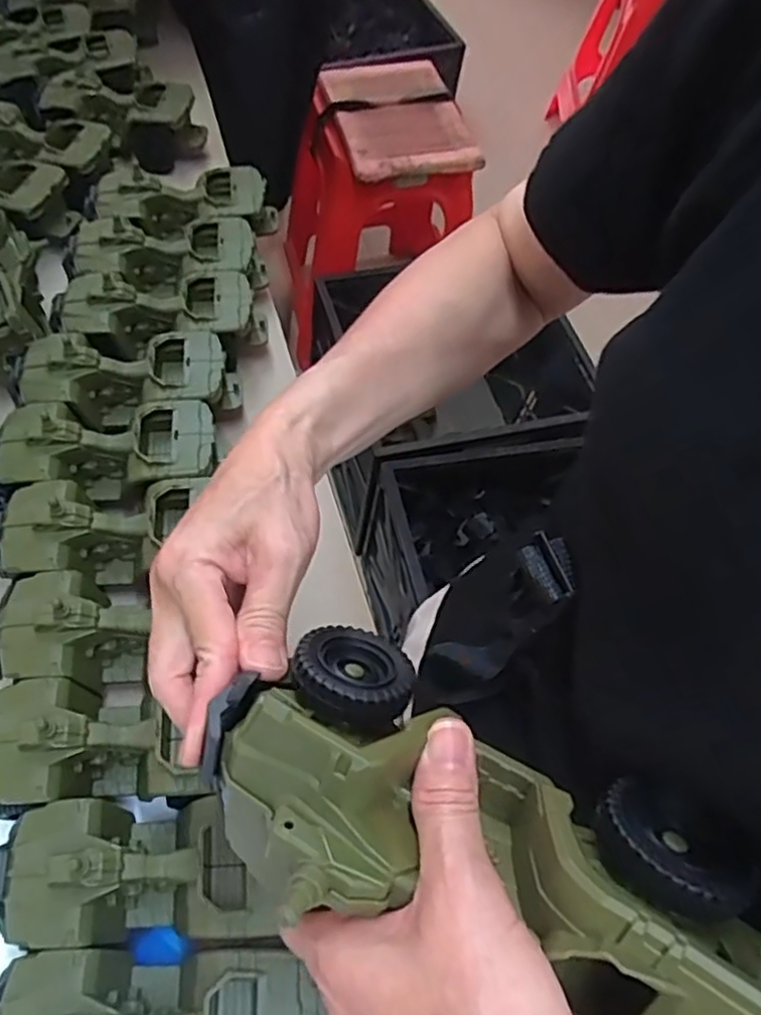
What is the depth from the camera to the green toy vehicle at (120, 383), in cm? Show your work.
Edge pixels: (17, 383), (228, 379)
True size across the line of sight ≈ 18.5 cm
Size in the image = √((228 - 17)² + (383 - 379)²) = 211 px
Focal length ≈ 690 px
Distance = focal length · true size / size in the image = 690 · 18.5 / 211 = 60.5 cm
